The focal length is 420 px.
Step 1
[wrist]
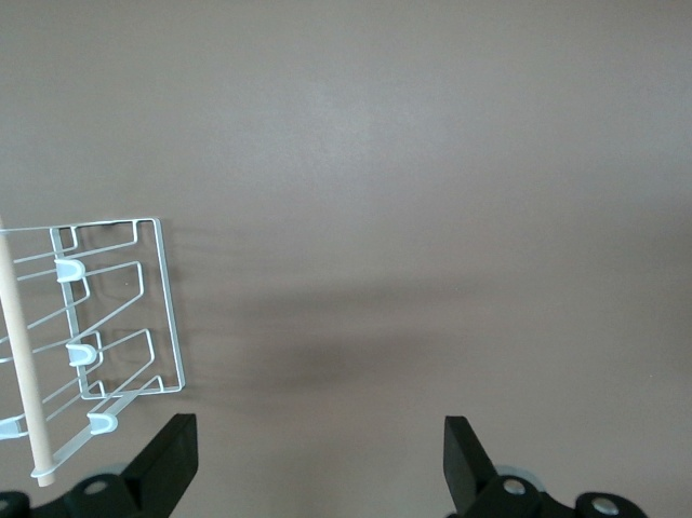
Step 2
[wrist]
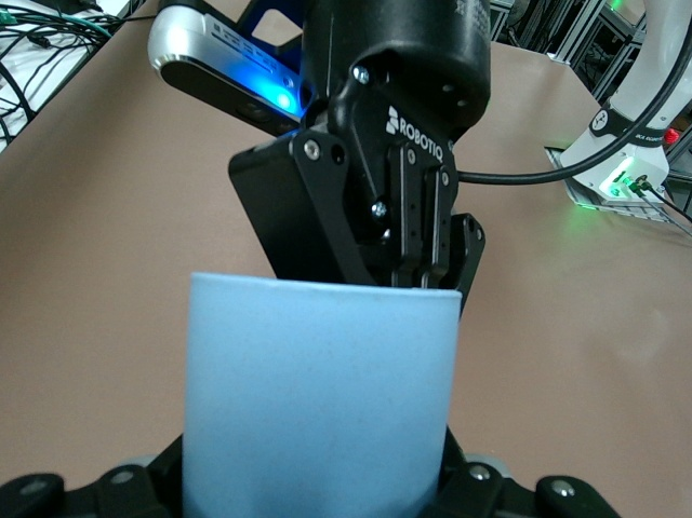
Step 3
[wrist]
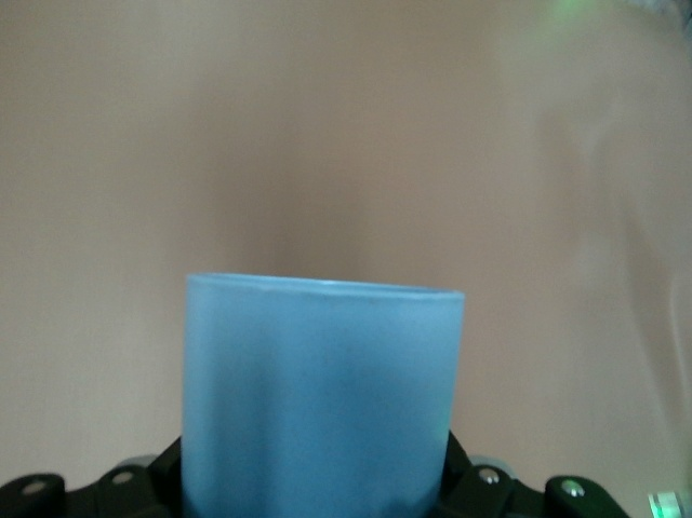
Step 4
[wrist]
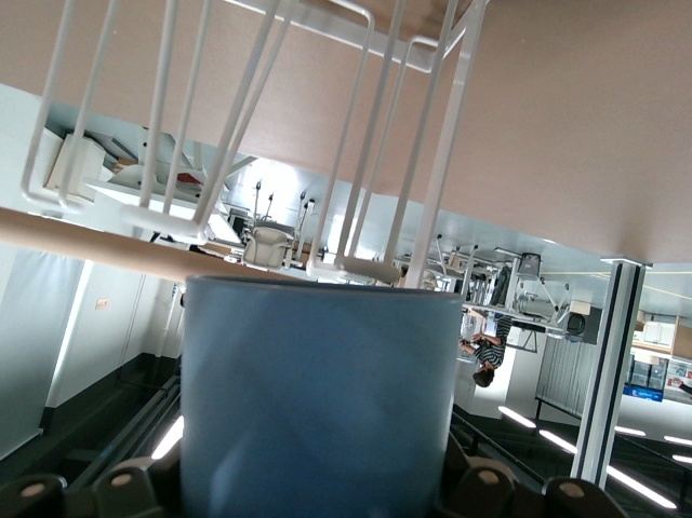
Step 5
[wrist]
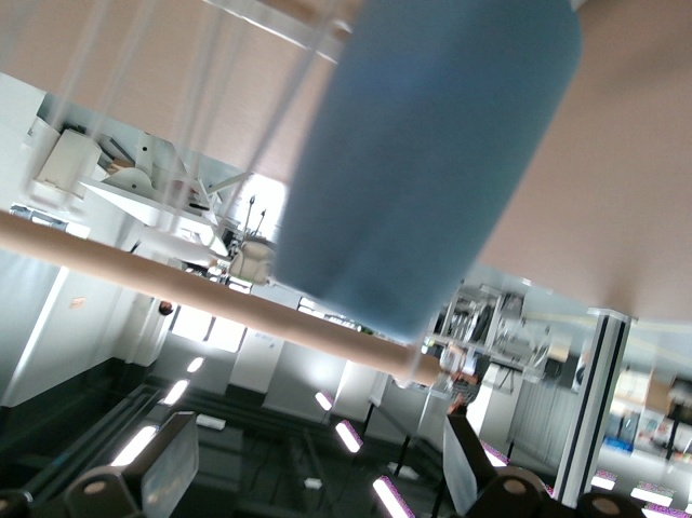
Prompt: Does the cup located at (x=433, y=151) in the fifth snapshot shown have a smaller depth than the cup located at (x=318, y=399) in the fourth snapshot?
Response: No

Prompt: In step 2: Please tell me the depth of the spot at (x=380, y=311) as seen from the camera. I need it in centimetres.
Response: 9.6 centimeters

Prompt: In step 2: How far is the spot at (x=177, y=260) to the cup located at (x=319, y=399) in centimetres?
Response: 46.7 centimeters

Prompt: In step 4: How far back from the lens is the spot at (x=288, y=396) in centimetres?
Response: 9.2 centimeters

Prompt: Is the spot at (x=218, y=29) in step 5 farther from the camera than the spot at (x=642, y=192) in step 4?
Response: No

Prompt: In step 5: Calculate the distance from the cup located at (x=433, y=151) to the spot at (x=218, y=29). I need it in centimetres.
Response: 22.8 centimeters

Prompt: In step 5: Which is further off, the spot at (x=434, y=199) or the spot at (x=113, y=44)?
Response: The spot at (x=113, y=44)

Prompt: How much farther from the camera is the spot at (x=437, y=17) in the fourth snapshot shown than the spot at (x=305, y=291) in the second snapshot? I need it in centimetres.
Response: 13.5 centimeters

